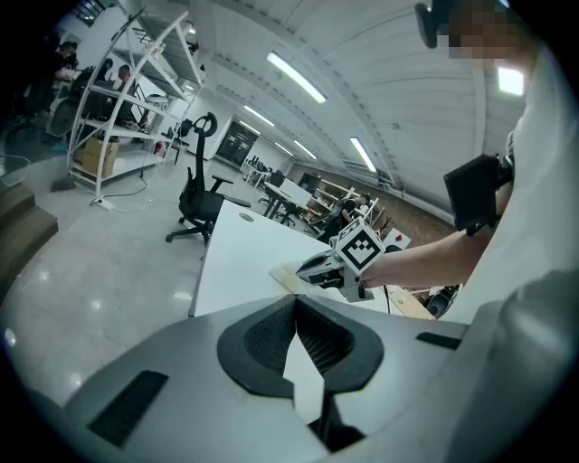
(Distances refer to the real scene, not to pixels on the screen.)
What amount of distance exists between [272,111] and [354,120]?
303.5 centimetres

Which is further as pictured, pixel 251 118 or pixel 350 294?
pixel 251 118

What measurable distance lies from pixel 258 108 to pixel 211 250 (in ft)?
19.49

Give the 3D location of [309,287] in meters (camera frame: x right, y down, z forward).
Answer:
(0.042, 0.144, 0.323)

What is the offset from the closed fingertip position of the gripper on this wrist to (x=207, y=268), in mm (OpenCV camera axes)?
(-146, 10, 86)

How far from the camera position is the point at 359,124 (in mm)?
2341

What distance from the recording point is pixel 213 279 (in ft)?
0.61

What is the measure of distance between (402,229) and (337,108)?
3453 millimetres

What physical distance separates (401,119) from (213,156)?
6653mm

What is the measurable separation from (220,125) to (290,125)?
2.98 meters

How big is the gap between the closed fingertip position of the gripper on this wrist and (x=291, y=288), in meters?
0.19

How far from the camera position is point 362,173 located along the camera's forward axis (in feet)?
13.40

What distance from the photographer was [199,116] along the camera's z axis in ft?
12.87

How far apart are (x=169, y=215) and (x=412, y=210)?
17.233 feet

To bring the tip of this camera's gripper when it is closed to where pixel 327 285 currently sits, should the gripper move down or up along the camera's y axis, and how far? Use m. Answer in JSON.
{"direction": "down", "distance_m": 0.070}

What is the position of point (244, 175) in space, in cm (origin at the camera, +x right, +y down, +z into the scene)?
(-211.8, -235.2, 560.6)

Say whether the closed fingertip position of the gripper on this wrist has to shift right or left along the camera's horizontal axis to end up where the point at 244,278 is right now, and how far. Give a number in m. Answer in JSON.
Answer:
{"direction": "left", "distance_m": 0.094}

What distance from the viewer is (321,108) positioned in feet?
8.39

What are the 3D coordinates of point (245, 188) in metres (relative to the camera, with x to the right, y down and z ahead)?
(-1.647, -1.423, 4.520)

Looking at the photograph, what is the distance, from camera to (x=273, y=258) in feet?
1.14

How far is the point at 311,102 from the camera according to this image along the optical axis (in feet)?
8.31

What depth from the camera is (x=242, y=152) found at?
5384 millimetres

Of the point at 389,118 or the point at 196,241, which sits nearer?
the point at 196,241

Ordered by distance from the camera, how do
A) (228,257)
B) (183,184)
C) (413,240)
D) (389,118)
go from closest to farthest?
(228,257) < (389,118) < (183,184) < (413,240)

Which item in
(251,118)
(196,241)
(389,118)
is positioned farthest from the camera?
(251,118)

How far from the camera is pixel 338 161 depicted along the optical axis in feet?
15.61

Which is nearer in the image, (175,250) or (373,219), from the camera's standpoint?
(175,250)
